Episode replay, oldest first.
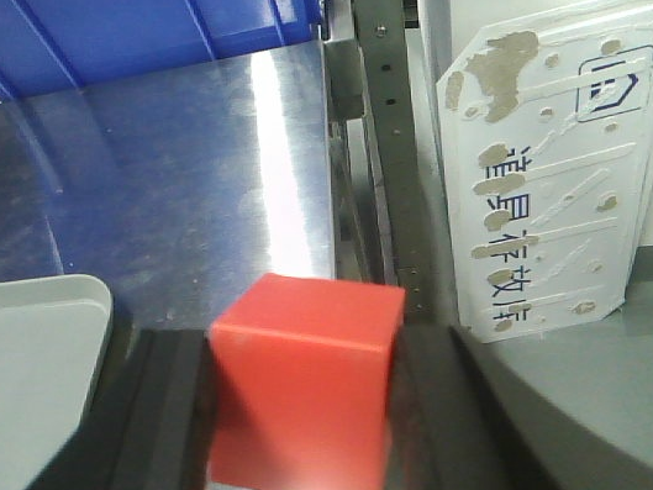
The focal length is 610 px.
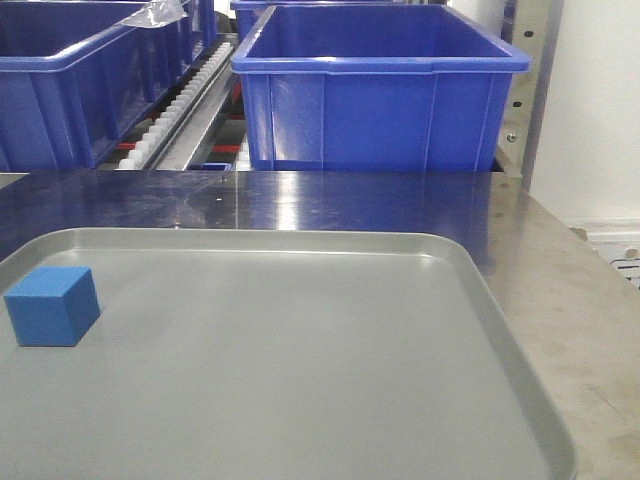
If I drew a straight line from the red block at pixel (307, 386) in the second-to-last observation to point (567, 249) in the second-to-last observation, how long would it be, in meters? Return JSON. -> {"estimate_m": 0.992}
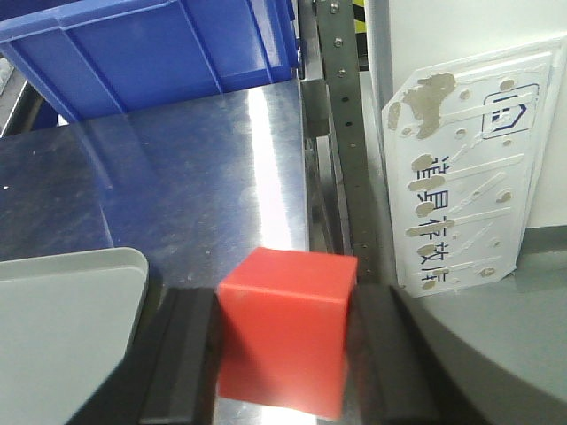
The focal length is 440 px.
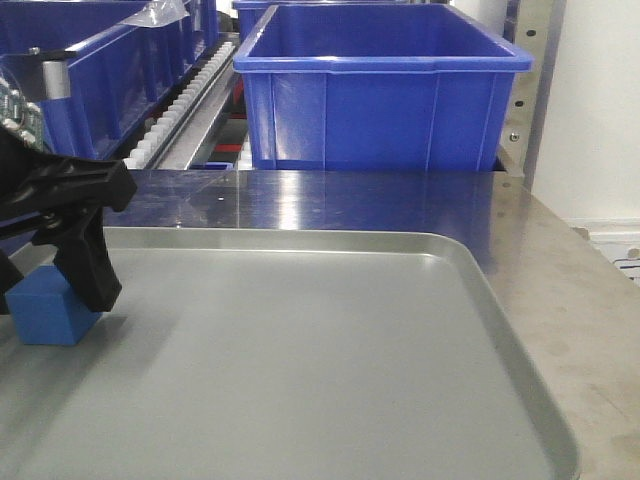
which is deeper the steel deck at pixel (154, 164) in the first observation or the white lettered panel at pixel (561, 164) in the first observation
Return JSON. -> {"estimate": "white lettered panel"}
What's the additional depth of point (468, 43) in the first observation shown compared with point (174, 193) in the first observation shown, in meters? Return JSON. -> {"estimate_m": 0.338}
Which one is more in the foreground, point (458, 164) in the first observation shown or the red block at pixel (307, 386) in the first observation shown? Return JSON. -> {"estimate": "red block at pixel (307, 386) in the first observation shown"}
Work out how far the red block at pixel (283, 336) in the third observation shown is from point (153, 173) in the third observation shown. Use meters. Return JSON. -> {"estimate_m": 0.384}
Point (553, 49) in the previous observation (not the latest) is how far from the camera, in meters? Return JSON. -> {"estimate_m": 0.729}
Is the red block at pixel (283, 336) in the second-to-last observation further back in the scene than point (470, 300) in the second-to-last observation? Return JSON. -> {"estimate": false}
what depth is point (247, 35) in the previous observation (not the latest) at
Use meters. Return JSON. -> {"estimate_m": 0.503}
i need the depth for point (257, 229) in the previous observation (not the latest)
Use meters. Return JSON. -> {"estimate_m": 0.378}
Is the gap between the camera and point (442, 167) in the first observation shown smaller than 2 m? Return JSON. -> {"estimate": true}
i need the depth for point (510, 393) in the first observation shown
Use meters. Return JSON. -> {"estimate_m": 0.091}
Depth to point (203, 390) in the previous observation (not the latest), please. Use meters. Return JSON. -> {"estimate_m": 0.081}
